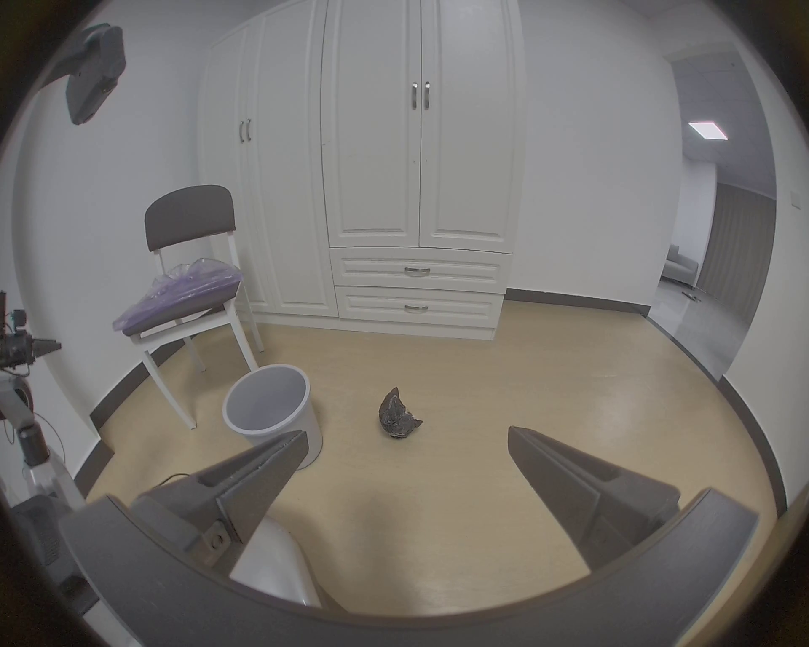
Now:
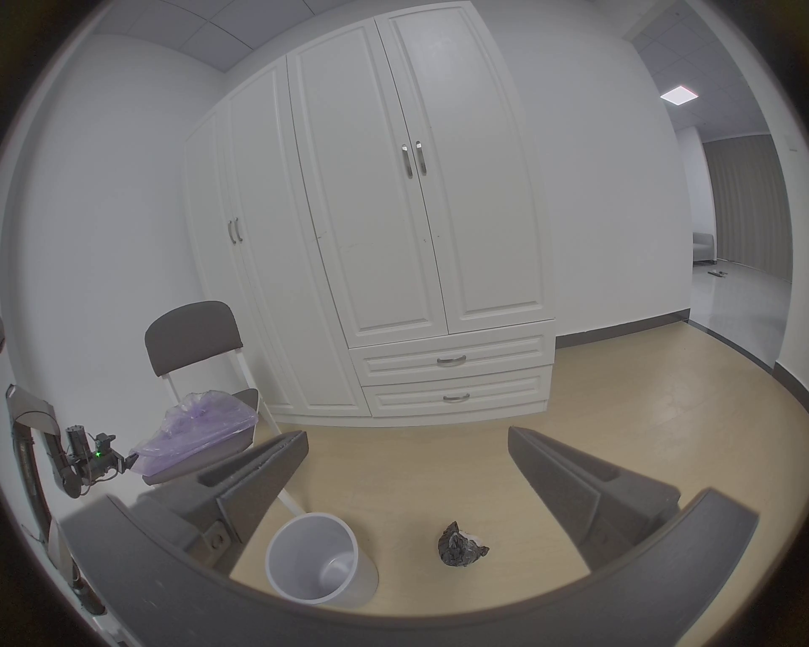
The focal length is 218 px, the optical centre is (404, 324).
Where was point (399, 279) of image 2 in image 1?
[386, 191]
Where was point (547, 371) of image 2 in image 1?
[498, 300]
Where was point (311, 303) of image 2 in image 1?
[304, 202]
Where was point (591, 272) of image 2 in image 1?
[562, 240]
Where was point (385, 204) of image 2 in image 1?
[387, 126]
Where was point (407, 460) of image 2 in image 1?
[364, 356]
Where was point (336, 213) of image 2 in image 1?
[343, 127]
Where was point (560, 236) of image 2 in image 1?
[541, 201]
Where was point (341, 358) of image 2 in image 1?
[321, 256]
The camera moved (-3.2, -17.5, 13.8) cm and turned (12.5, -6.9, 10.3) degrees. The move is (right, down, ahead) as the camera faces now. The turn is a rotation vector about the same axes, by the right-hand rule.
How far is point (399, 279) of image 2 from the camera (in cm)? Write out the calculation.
In image 1: (386, 191)
Lens distortion: too large to triangulate
Estimated depth ~ 73.9 cm
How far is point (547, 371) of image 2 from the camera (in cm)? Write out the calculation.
In image 1: (498, 300)
Lens distortion: too large to triangulate
Estimated depth ~ 75.7 cm
